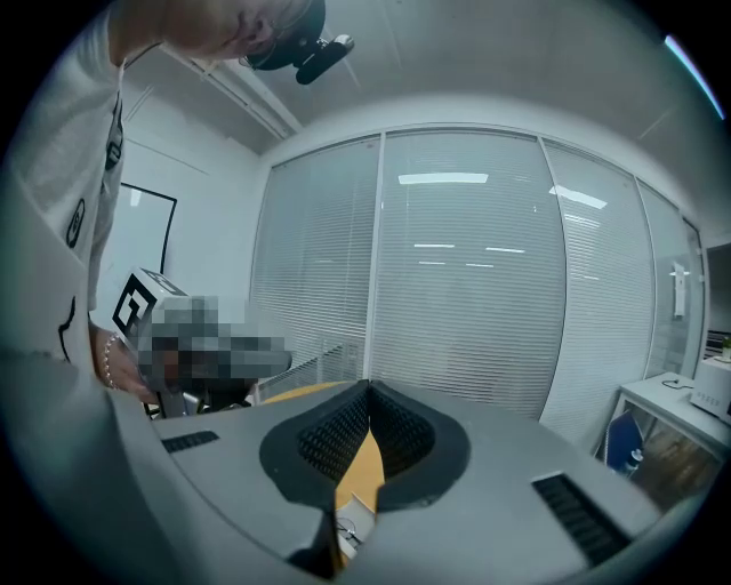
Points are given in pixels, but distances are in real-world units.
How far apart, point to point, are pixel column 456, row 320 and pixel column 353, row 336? I get 60.7cm.
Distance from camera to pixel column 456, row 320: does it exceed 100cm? No
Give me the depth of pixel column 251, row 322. I'd say 139.5cm.
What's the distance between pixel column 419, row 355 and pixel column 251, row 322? Roughly 143.8cm in a straight line.
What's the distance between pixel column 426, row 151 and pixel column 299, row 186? I get 101.3cm.
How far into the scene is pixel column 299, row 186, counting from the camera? About 125.4cm.
